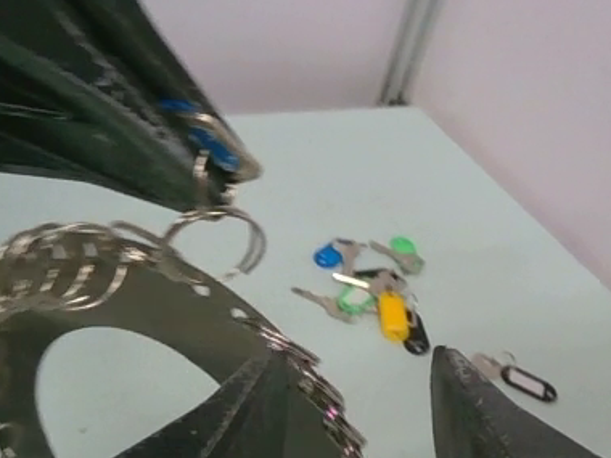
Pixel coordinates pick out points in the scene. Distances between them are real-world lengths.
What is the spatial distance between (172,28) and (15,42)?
2.155 feet

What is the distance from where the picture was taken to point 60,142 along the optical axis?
14.7 cm

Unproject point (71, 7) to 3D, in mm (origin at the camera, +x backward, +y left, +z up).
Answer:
(-122, 39, 37)

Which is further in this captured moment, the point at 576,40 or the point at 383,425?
the point at 576,40

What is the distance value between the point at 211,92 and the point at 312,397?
0.690 metres

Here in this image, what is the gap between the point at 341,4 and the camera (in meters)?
0.813

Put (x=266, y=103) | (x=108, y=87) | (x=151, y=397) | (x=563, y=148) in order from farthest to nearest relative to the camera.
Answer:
(x=266, y=103) > (x=563, y=148) > (x=151, y=397) > (x=108, y=87)

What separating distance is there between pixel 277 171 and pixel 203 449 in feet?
2.003

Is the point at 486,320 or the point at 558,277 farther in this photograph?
the point at 558,277

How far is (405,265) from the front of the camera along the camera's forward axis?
0.616 m

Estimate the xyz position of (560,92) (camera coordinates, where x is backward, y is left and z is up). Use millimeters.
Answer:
(-703, -262, 140)

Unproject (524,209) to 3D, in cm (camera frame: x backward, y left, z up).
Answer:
(-75.2, -24.3, 2.1)

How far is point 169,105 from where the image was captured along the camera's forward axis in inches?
5.47

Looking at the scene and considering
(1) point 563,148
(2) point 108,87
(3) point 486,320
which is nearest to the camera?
(2) point 108,87

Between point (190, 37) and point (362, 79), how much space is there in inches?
9.55

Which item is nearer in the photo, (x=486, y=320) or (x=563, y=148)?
(x=486, y=320)

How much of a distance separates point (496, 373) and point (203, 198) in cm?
44.1

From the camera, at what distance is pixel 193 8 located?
2.417 feet

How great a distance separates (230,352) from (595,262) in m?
0.605

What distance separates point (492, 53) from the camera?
775mm

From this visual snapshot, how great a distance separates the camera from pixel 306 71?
0.849 m

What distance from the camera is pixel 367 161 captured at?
0.747m

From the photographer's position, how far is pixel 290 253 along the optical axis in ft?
1.963
